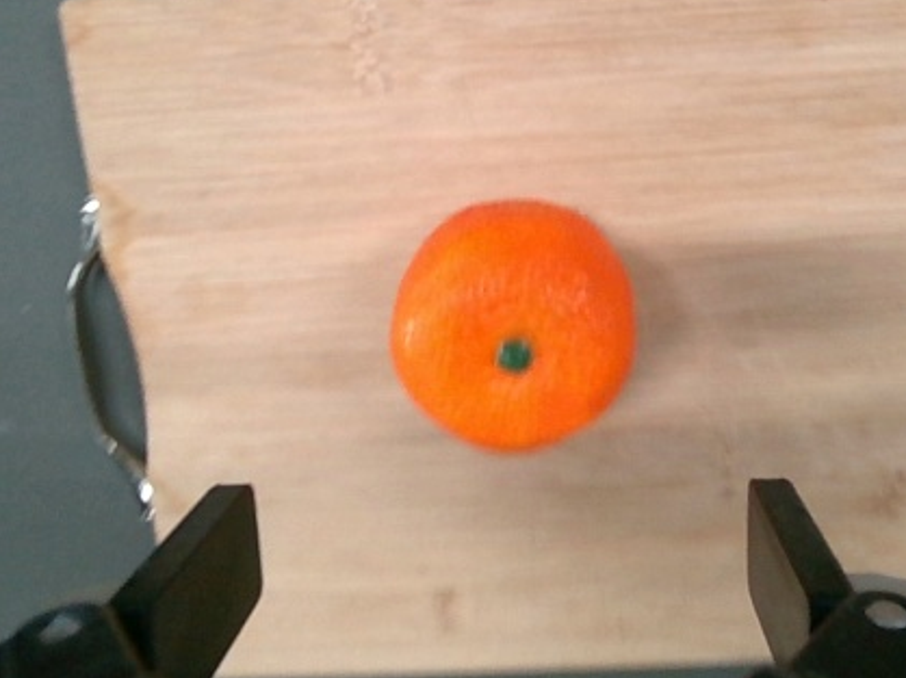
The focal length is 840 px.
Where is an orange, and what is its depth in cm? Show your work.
Location: (512, 330)
Edge pixels: (512, 200), (512, 449)
Size in the image = 449 - 200 = 249 px
True size ≈ 6.8 cm
Depth = focal length * true size / size in the image = 840 * 6.8 / 249 = 22.9 cm
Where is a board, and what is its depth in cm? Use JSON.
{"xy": [868, 165], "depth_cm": 25.5}
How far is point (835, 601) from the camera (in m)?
0.11
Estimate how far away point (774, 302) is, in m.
0.27
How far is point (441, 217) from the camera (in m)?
0.26
